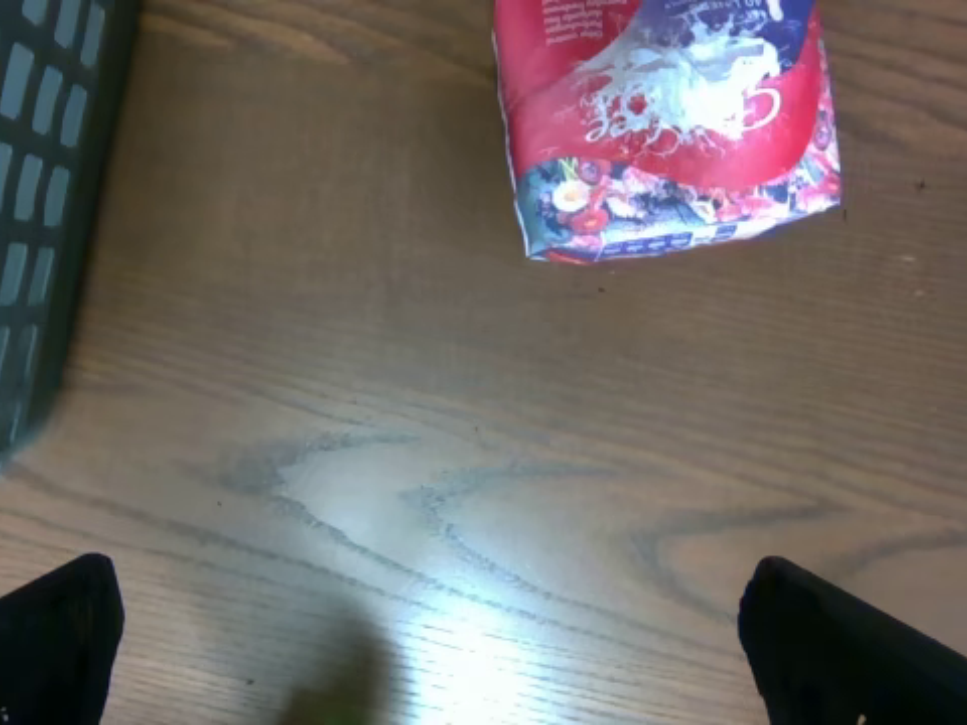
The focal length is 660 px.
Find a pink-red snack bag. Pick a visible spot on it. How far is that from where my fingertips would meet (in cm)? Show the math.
Where the fingertips would meet: at (419, 595), depth ~ 9.5 cm
Pink-red snack bag: at (669, 99), depth ~ 26.2 cm
Ahead = object depth - fingertip depth = 26.2 - 9.5 = 16.7 cm
Right of the fingertips ~ 9.9 cm
Down from the fingertips ~ -14.0 cm
Total distance = sqrt(ahead**2 + right**2 + down**2) = sqrt(16.7**2 + 9.9**2 + (-14.0)**2) = 23.9 cm
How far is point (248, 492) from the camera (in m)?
0.347
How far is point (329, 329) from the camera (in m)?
0.339
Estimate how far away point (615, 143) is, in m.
0.268
